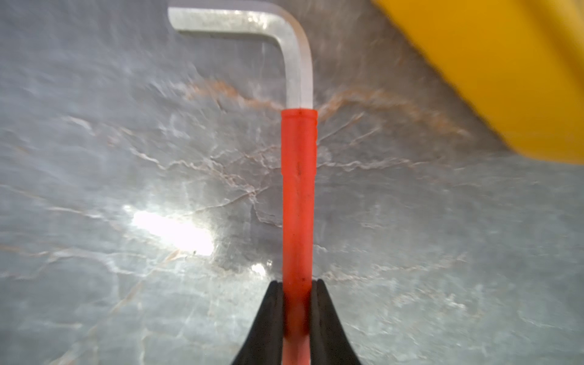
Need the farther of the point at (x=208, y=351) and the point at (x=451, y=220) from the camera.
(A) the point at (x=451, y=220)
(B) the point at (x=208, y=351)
A
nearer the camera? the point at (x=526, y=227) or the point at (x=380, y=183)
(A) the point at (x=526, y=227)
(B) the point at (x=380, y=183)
B
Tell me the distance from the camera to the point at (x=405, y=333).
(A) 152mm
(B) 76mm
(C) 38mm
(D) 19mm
A
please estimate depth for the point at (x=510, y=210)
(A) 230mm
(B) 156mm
B
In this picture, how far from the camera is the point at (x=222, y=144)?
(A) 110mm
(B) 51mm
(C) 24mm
A
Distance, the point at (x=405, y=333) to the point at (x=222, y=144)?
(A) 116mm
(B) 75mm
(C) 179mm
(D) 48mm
C
